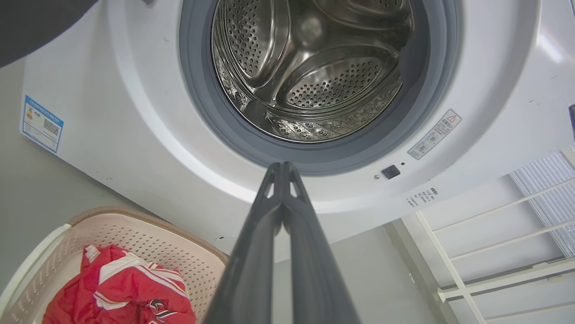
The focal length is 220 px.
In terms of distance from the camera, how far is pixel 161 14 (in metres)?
0.259

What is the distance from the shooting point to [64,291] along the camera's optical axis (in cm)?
31.5

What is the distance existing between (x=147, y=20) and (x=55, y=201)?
39.5 cm

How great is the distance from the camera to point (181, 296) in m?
0.364

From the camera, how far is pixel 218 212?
0.455 m

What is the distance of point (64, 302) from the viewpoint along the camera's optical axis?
11.99 inches

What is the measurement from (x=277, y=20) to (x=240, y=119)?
336 mm

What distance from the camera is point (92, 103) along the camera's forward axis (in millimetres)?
326

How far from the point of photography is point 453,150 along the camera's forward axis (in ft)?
1.027

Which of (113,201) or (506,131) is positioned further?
(113,201)

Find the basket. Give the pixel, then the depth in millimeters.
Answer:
(148,233), 392 millimeters

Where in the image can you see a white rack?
(520, 276)

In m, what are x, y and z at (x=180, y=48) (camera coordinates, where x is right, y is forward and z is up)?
(-0.135, 0.281, 0.138)

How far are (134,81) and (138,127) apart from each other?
0.072 m

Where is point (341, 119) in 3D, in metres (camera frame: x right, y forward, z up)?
(0.173, 0.682, 0.111)

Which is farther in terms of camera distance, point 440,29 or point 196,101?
point 196,101

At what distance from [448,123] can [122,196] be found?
0.631m

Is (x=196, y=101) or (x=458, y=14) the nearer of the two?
(x=458, y=14)

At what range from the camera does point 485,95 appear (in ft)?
0.870
